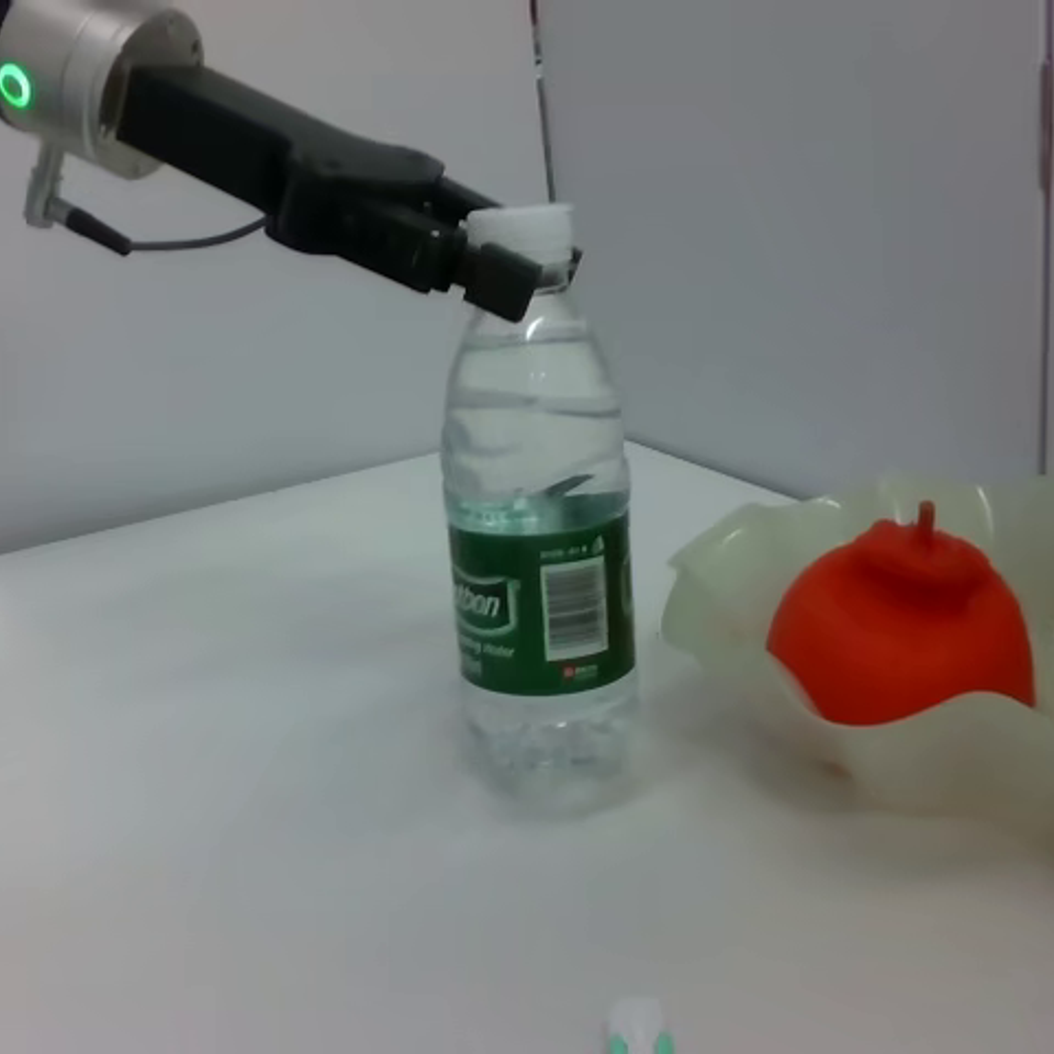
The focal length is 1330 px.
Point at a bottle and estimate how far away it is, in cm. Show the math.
Pixel: (532, 429)
Endpoints: (512, 210), (566, 804)
Size in pixels = √((566 - 512)² + (804 - 210)²) = 596 px
Actual size ≈ 19.5 cm
Depth = focal length × actual size / size in pixels = 1330 × 19.5 / 596 = 43.5 cm
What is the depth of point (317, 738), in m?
0.51
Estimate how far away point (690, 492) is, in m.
0.73
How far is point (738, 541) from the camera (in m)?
0.51
